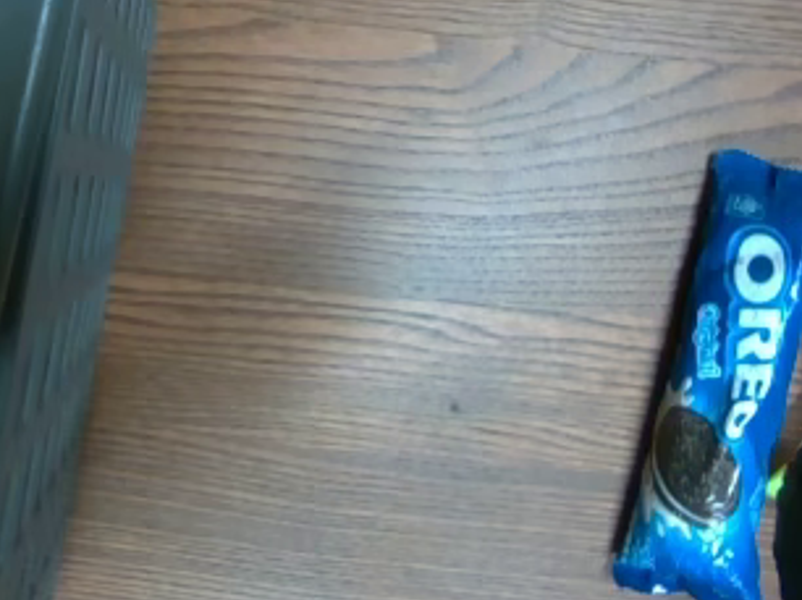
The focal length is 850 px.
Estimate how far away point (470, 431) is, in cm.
38.9
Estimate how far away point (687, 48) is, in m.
0.396
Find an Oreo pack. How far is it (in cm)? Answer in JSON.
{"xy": [782, 210], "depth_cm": 36.4}
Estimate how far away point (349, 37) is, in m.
0.391
